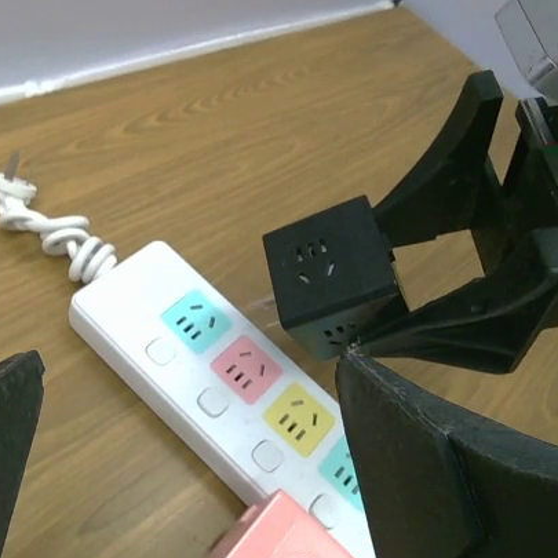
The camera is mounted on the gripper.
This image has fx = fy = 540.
Question: Looking at the picture, is the white power strip seen at (254, 416) down or up from the plug seen at (331, 258)? Just say which.
1: down 2: up
Answer: 1

Question: Does the plug seen at (331, 258) come in narrower than 0.035 meters?
1: No 2: Yes
Answer: 1

